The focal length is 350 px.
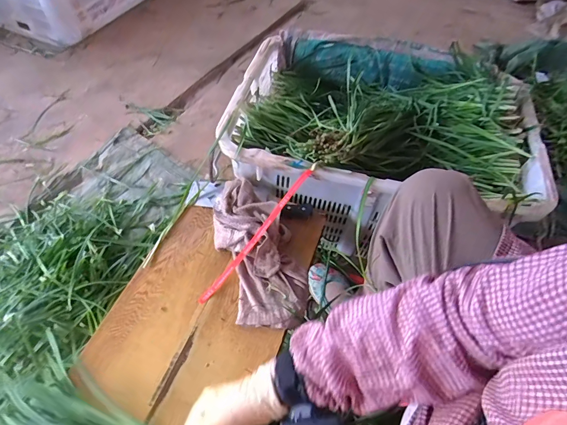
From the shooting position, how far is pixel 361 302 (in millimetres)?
419

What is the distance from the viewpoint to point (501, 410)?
28.6cm

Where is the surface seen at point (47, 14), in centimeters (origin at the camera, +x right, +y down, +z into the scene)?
(-103.7, -87.0, 152.3)

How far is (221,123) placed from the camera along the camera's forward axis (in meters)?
0.765

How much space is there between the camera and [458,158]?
2.568ft

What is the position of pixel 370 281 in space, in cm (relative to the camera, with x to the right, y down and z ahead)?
(16.7, 13.2, 66.3)

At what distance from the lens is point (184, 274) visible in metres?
0.665

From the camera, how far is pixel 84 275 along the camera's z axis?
0.857 meters

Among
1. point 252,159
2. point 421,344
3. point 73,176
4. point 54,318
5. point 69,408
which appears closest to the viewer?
point 421,344

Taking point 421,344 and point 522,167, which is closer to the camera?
point 421,344

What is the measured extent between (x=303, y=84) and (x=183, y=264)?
67.5 cm

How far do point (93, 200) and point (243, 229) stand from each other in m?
0.609

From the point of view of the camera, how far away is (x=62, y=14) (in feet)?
5.088

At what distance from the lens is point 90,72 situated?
4.759 ft

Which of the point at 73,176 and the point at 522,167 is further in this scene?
the point at 73,176

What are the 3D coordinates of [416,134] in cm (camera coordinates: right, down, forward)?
(31.3, -18.4, 81.2)

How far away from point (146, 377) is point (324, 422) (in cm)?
31.1

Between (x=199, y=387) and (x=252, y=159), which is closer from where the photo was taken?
(x=199, y=387)

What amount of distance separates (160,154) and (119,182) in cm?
15.9

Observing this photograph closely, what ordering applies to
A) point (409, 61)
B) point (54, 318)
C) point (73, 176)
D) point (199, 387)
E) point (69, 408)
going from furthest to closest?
point (73, 176)
point (409, 61)
point (54, 318)
point (199, 387)
point (69, 408)

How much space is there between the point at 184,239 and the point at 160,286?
0.347 ft

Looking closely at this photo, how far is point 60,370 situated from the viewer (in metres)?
0.550

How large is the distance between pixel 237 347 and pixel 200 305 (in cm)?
10.2
